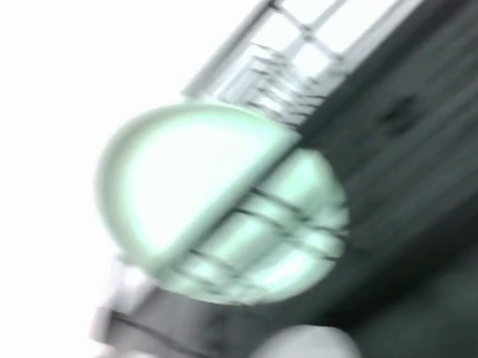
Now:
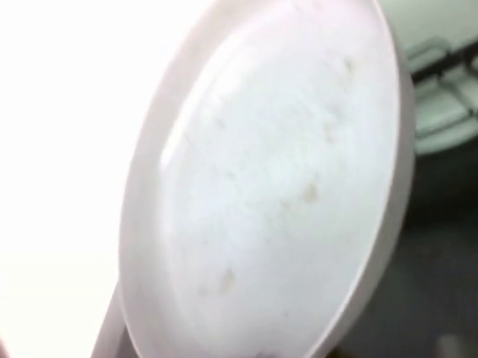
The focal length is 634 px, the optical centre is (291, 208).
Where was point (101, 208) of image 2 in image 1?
out of view
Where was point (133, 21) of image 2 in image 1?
[48, 251]
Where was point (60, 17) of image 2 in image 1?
out of view
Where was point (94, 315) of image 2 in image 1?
out of view
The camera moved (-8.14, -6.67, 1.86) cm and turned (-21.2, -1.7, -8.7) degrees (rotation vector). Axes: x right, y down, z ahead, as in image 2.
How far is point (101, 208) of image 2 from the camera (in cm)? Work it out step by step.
In image 1: out of view, so can't triangulate
Depth by eye ≈ 91.6 cm
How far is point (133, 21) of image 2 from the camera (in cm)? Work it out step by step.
In image 1: (48, 251)
Lens distortion: small
With the camera's turn undone = (48, 251) rotated by (21.2, 1.7, 8.7) degrees = (71, -27)
Disparity in x = 71 - 133 = -62 px
Pixels from centre = 71 - 291 = -220 px
Depth = (focal length · move right - pixels from centre · move ahead) / disparity = (634 · (-8.14) - (-220) · 1.86) / (-62) = (-5160.76 - (-409.2)) / (-62) = -4751.56 / (-62) = 76.6 cm
